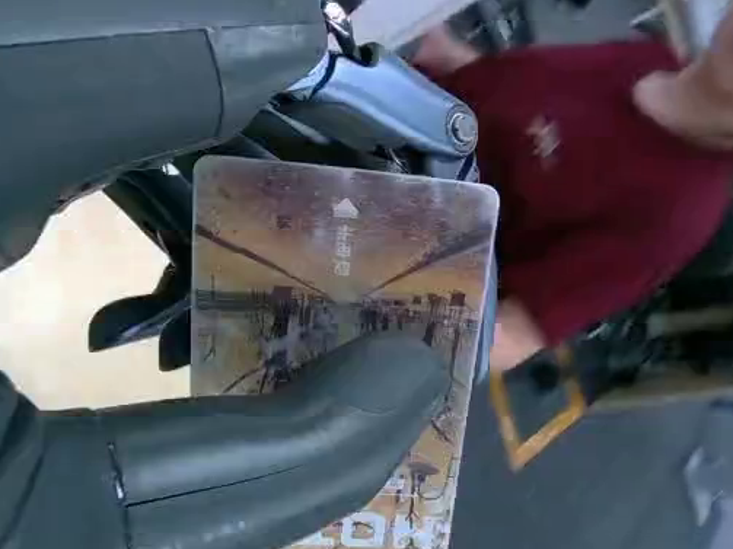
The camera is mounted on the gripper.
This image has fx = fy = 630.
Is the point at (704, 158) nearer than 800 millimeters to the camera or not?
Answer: Yes
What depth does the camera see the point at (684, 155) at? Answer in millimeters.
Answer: 637 millimeters
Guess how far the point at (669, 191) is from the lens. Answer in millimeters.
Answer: 634 millimeters
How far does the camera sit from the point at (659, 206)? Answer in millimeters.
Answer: 635 millimeters
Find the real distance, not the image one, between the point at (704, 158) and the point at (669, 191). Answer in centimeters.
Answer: 5.5 centimeters
